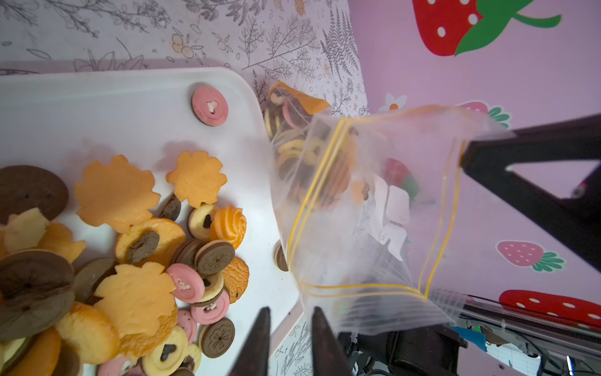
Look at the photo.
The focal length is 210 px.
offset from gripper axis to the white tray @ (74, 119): left by 13.3 cm, up by 6.9 cm
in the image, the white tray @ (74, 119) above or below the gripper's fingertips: above
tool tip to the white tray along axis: 7.1 cm
